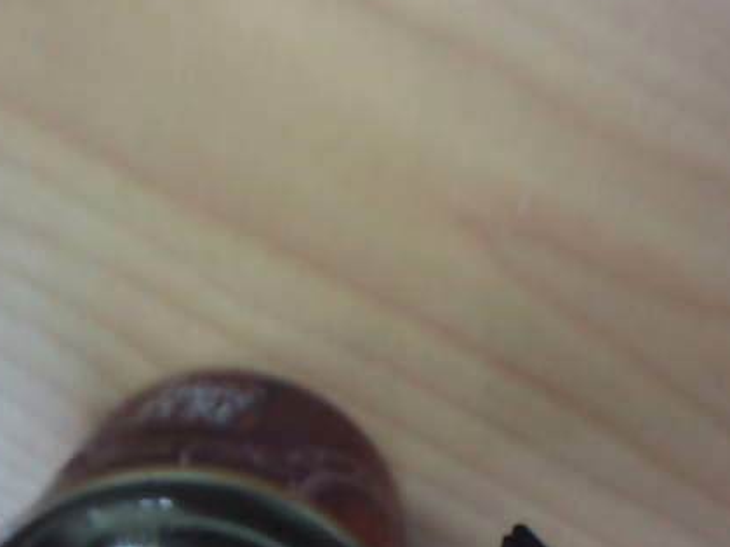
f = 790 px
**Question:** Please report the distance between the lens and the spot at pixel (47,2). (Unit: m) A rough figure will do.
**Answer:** 0.11

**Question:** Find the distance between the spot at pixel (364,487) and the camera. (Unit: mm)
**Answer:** 113

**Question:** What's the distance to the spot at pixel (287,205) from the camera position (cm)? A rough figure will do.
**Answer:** 12

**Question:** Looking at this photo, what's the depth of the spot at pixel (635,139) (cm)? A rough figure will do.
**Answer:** 12

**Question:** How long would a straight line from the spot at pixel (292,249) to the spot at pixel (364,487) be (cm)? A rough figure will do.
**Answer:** 4

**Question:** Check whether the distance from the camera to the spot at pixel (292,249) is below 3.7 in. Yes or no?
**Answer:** no

